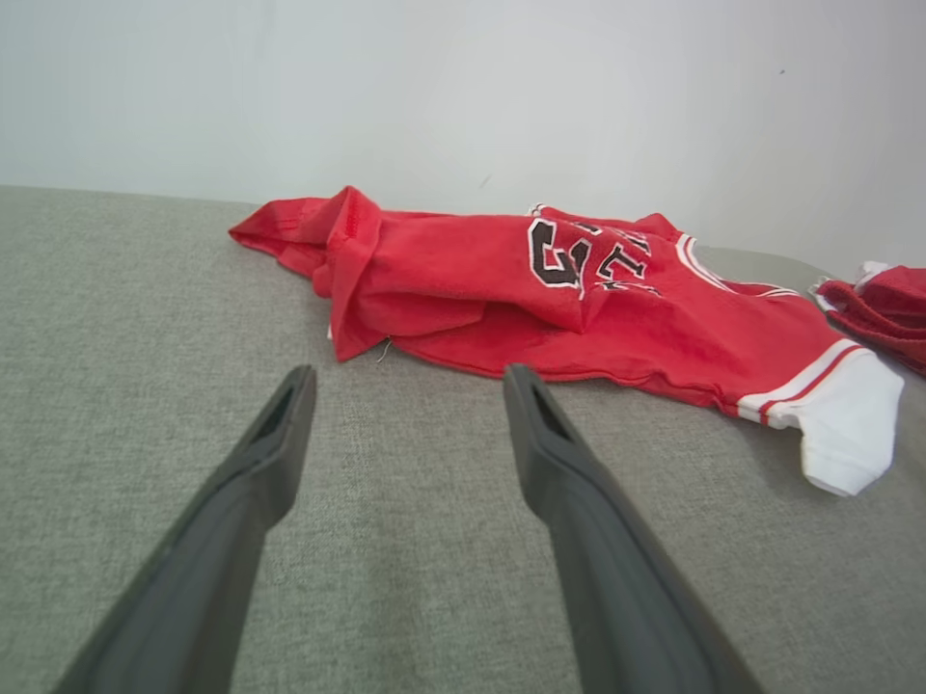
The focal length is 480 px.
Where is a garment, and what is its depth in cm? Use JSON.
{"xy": [582, 297], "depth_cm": 27.5}
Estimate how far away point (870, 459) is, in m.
0.202
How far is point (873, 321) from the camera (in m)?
0.354
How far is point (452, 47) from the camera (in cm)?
50.0
